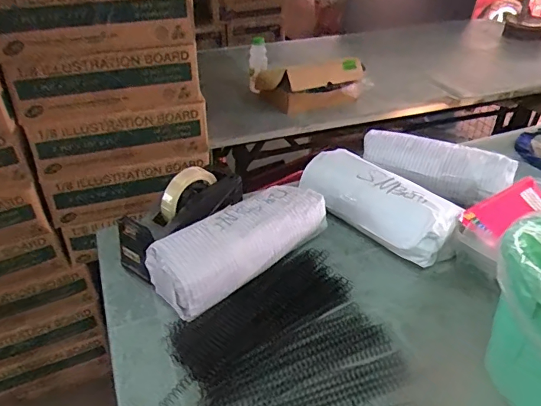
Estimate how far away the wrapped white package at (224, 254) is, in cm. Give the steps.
Opposite edges: (158, 294), (313, 190)
Physical size ≈ 27.0 cm
Apparent size = sqrt((313 - 158)^2 + (294 - 190)^2) = 187 px
Focal length ≈ 460 px
Depth = focal length * physical size / apparent size = 460 * 27.0 / 187 = 66.4 cm
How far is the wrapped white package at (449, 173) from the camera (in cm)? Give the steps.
Opposite edges: (363, 148), (513, 183)
Physical size ≈ 26.9 cm
Apparent size = sqrt((513 - 363)^2 + (183 - 148)^2) = 154 px
Depth = focal length * physical size / apparent size = 460 * 26.9 / 154 = 80.4 cm
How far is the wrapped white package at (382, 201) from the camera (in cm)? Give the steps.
Opposite edges: (302, 171), (454, 252)
Physical size ≈ 27.7 cm
Apparent size = sqrt((454 - 302)^2 + (252 - 171)^2) = 172 px
Depth = focal length * physical size / apparent size = 460 * 27.7 / 172 = 74.1 cm
